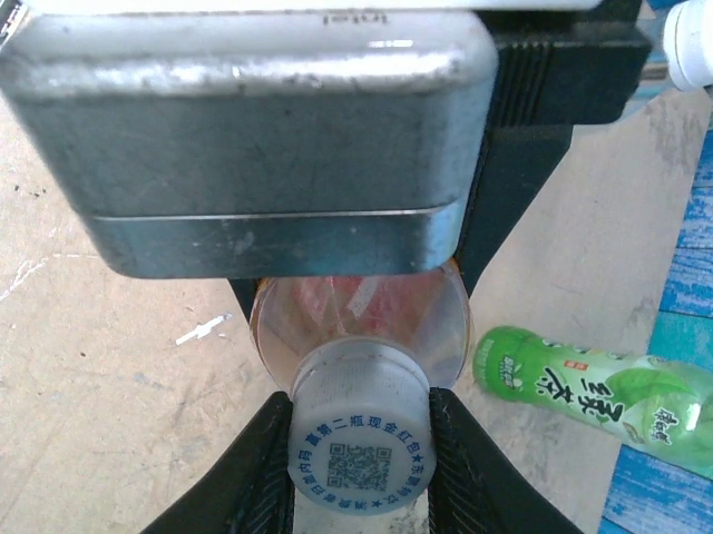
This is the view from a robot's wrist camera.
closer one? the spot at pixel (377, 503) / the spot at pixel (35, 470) the spot at pixel (377, 503)
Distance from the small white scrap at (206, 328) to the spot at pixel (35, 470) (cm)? 11.6 centimetres
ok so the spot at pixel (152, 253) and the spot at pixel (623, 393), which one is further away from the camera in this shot the spot at pixel (623, 393)
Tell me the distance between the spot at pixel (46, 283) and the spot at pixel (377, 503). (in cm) 23.2 centimetres
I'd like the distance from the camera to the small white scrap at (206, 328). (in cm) 28.2 centimetres
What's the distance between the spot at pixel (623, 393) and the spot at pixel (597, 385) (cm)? 1.9 centimetres
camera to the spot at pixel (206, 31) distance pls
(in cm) 4.7 centimetres
